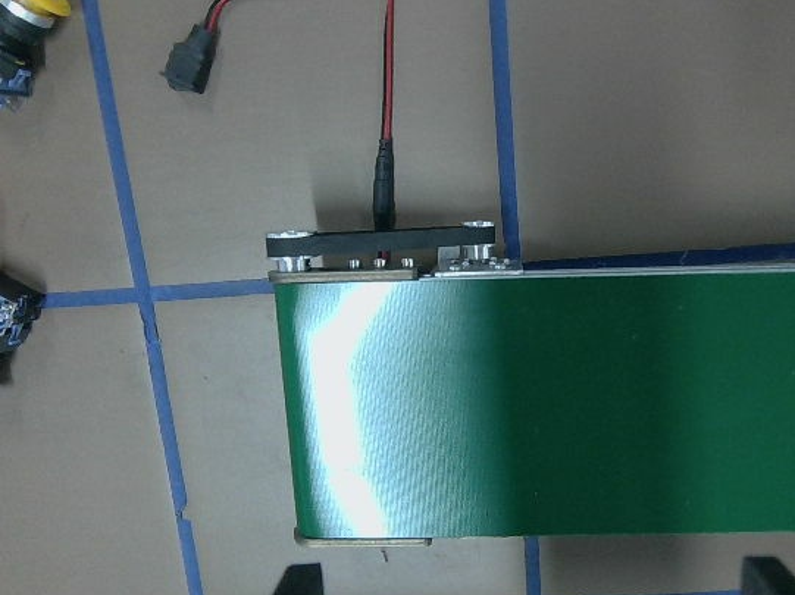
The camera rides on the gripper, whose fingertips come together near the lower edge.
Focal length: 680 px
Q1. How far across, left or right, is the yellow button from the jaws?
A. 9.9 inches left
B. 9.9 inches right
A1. A

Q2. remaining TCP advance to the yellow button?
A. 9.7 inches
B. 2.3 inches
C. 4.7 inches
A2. A

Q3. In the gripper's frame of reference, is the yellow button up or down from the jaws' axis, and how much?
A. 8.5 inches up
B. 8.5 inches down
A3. A

